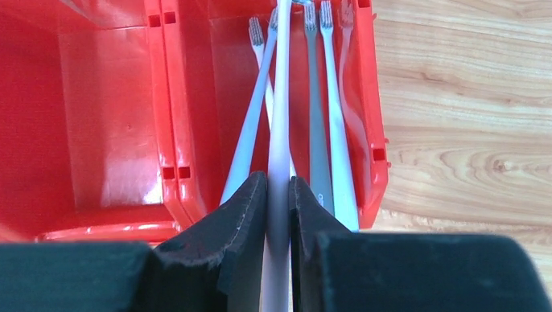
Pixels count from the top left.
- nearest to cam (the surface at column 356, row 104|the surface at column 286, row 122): surface at column 286, row 122
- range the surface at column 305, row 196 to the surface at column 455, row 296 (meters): 0.083
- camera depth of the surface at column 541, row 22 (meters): 0.261
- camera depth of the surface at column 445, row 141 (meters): 0.270
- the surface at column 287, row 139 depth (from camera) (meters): 0.142
